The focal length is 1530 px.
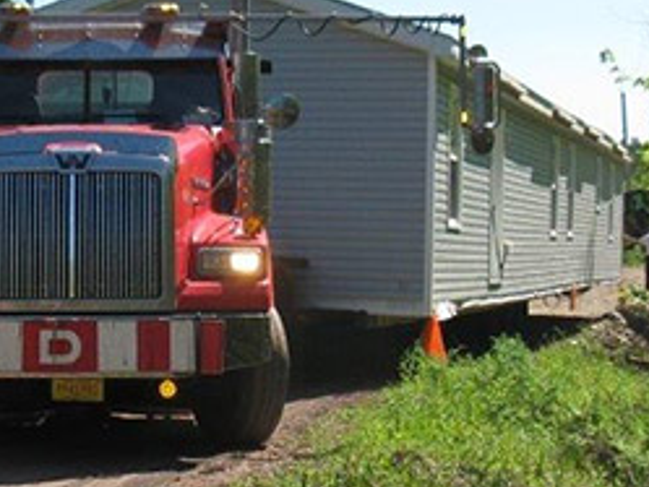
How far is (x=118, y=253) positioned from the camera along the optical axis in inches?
377

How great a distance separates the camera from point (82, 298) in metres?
9.56

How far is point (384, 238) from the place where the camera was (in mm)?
15899

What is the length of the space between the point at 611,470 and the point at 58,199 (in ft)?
12.7

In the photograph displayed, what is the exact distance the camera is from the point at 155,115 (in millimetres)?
10781

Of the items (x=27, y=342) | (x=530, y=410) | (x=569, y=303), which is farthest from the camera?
(x=569, y=303)

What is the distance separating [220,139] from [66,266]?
1674mm

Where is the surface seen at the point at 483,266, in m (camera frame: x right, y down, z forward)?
(1.90, 0.28, 18.37)

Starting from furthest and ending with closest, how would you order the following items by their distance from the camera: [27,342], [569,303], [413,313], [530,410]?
[569,303], [413,313], [530,410], [27,342]

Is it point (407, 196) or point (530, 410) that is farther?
point (407, 196)

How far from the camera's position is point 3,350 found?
9428 mm

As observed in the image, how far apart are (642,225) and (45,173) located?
3736cm

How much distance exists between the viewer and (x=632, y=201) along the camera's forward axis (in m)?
42.7

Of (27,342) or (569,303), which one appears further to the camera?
(569,303)

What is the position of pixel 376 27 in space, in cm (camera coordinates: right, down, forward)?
(53, -220, 1562)

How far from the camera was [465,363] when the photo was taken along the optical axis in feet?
49.0

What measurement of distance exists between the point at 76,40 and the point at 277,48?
219 inches

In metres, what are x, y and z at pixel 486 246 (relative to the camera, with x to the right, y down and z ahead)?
(1.94, 0.03, 18.45)

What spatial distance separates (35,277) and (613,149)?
22.2m

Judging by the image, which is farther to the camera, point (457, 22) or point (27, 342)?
point (457, 22)

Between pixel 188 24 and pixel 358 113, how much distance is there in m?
4.98

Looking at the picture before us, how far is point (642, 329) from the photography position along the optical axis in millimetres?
23875

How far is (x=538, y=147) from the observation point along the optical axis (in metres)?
22.3
